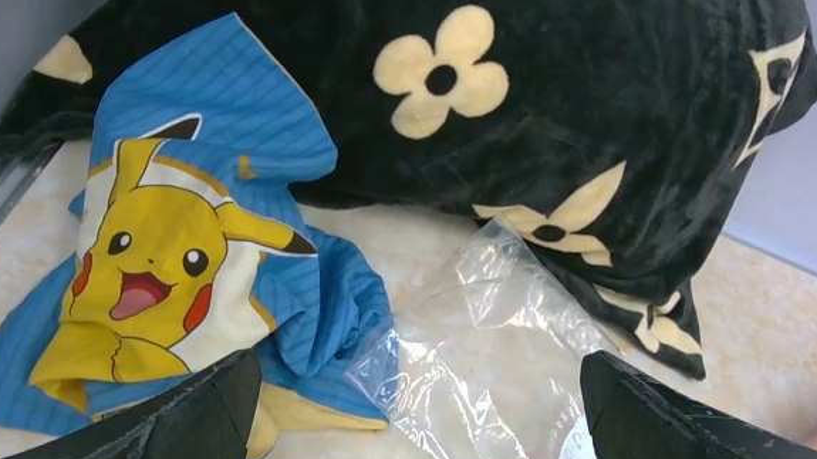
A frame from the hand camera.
With respect to the fingers, the blue cartoon-print cloth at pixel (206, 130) is located on the left.
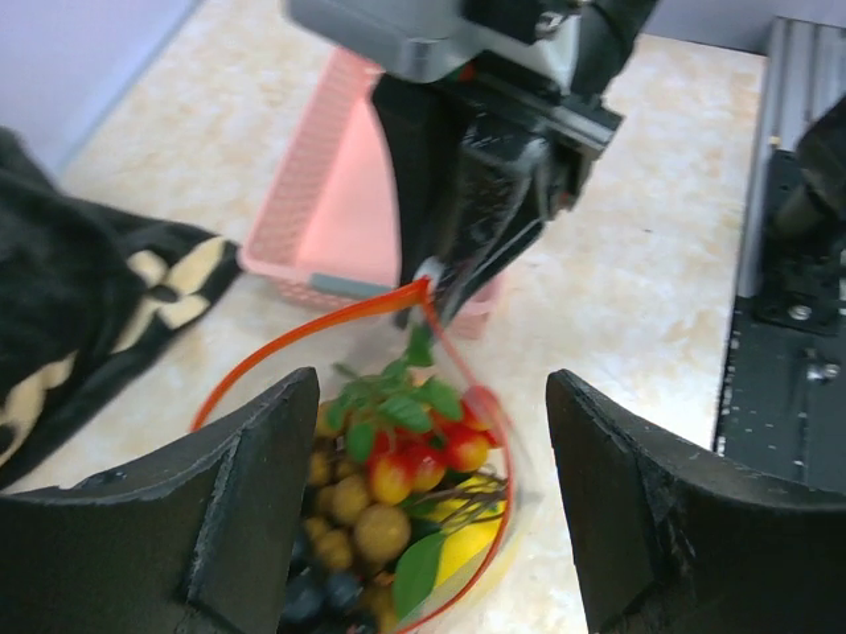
With respect to the fingers, the pink plastic basket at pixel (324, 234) is located on the left.
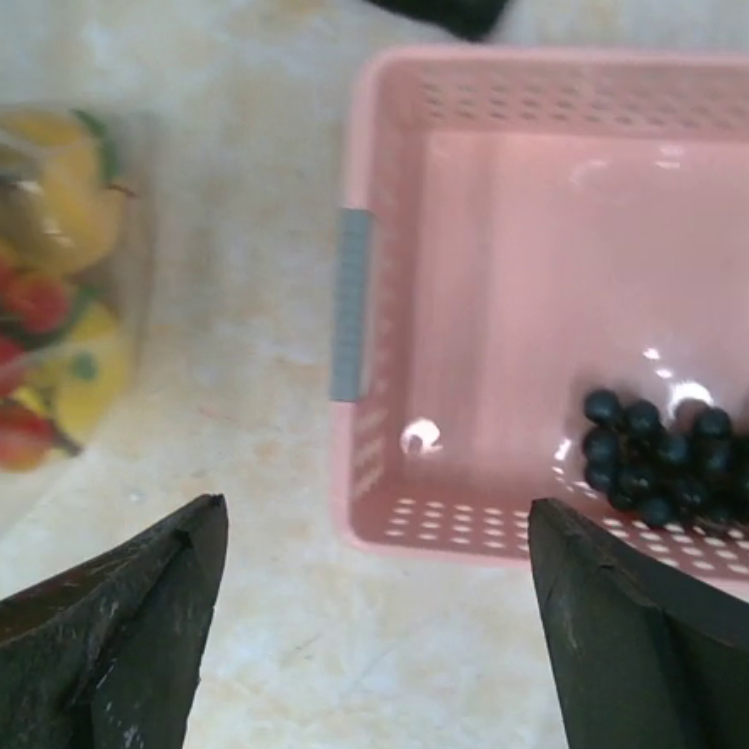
With respect to the fingers, the pink plastic basket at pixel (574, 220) is located on the right.
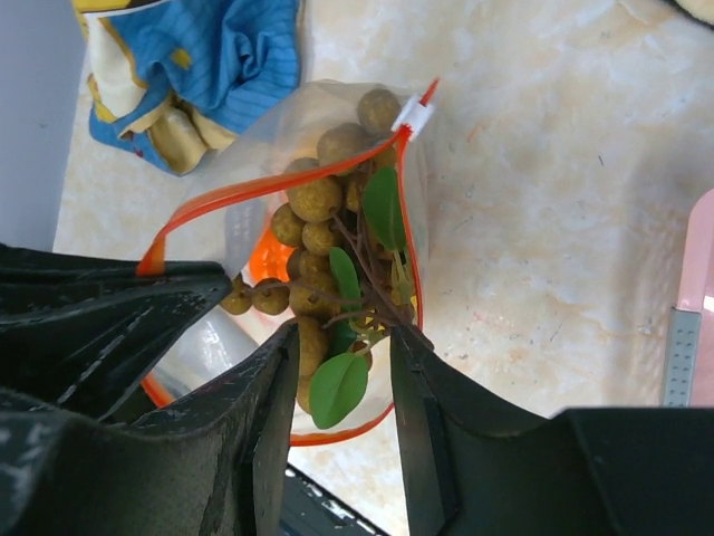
With respect to the fingers, the bag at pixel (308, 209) is located on the left.
